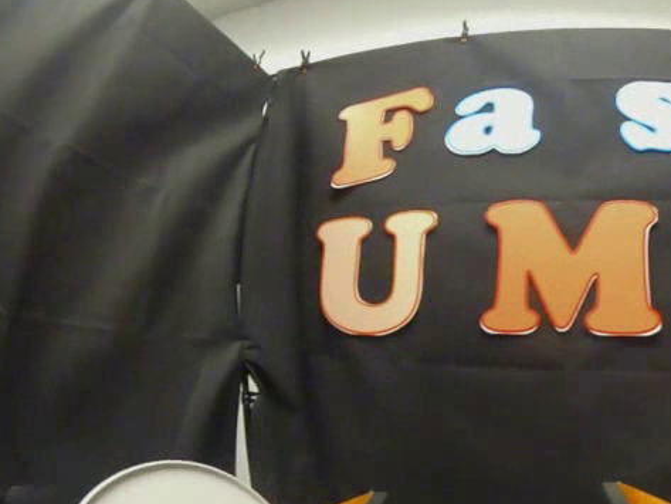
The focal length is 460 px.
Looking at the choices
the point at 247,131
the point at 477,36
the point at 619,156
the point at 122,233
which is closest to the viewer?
the point at 619,156

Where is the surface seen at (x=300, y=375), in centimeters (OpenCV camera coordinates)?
(-11.4, 38.8, 128.0)

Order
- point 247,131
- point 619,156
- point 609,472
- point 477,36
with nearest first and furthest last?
point 609,472 < point 619,156 < point 477,36 < point 247,131

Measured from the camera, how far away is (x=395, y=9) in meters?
1.611

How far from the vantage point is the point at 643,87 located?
37.16 inches

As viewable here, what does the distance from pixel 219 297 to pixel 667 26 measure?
65.06 inches

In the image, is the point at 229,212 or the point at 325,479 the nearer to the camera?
the point at 325,479

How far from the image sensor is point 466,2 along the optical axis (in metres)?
1.445

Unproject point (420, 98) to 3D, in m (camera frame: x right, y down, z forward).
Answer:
(0.219, -0.526, 1.309)

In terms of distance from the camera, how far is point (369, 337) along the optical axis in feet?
3.720

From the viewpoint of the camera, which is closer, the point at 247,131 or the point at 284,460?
the point at 284,460

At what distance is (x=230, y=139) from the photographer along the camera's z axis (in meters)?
1.487

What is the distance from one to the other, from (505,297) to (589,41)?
912mm

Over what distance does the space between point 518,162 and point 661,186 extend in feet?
1.156

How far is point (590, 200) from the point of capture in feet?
2.996

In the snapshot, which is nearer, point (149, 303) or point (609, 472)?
point (609, 472)

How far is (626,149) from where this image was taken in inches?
35.92

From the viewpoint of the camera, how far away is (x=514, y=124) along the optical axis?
110.2 cm

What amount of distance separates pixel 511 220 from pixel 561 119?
1.138 feet

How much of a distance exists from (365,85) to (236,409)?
1206 millimetres

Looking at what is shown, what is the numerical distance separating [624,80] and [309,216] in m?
0.981

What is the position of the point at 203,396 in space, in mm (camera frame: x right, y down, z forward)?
(-390, 427, 1204)

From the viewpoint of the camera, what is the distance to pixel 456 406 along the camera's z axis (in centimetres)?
94.6
